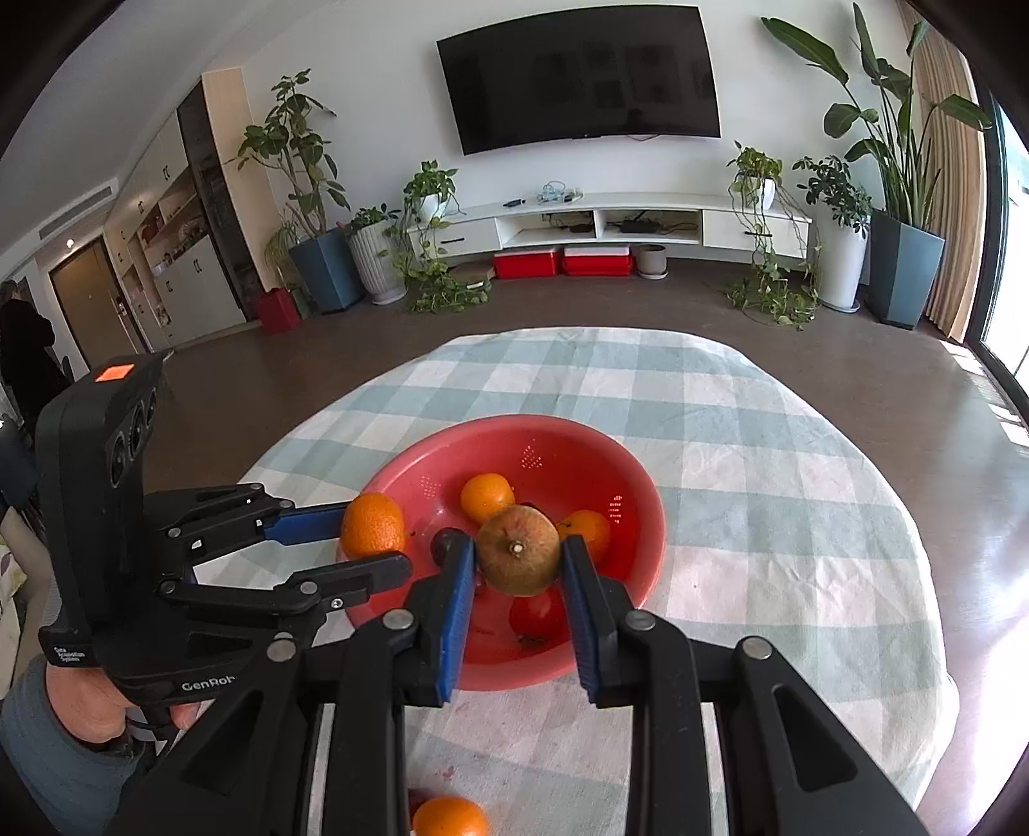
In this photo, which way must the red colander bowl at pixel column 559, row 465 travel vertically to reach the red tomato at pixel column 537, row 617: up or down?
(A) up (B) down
B
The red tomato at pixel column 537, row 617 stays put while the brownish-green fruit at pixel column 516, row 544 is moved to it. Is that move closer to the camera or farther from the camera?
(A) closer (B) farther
B
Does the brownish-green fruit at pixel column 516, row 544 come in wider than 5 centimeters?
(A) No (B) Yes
A
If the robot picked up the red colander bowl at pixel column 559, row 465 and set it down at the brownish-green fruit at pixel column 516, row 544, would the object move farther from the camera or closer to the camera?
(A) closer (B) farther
A
